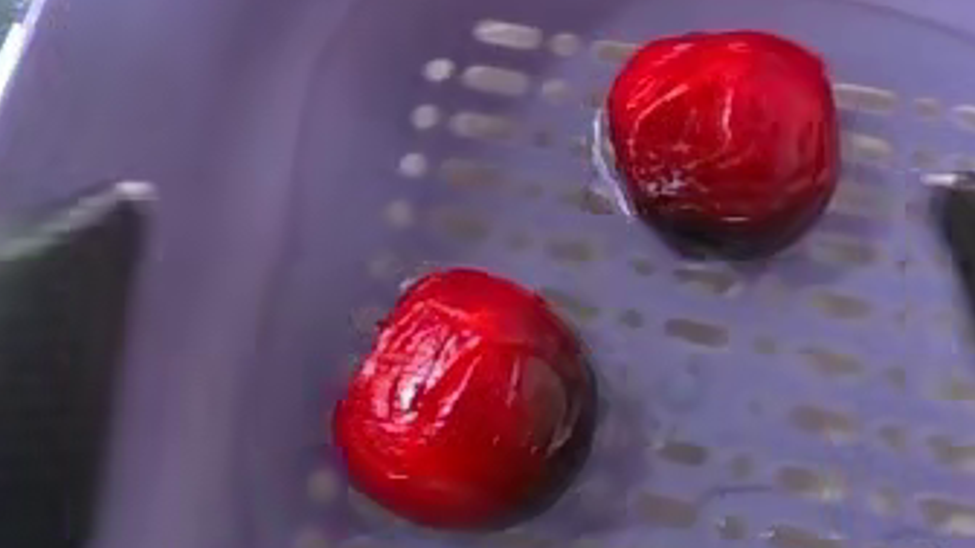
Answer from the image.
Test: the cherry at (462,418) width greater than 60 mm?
nope
